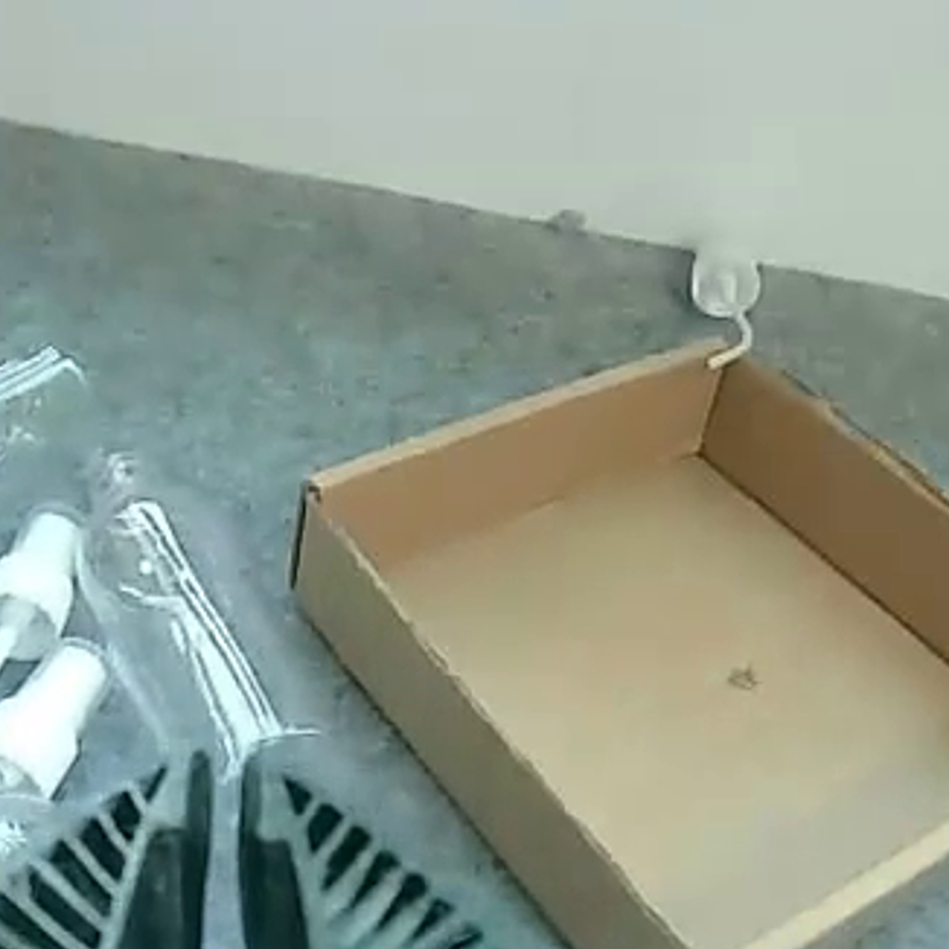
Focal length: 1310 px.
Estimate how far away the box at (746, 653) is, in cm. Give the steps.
Physical size ≈ 15.7 cm
Opposite edges: (539, 395), (923, 875)
Size in the image = √((923 − 539)² + (875 − 395)²) = 615 px
Depth = focal length × physical size / size in the image = 1310 × 15.7 / 615 = 33.4 cm
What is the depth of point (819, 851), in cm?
31.8
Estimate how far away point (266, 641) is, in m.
0.35
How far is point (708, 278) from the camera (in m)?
0.49
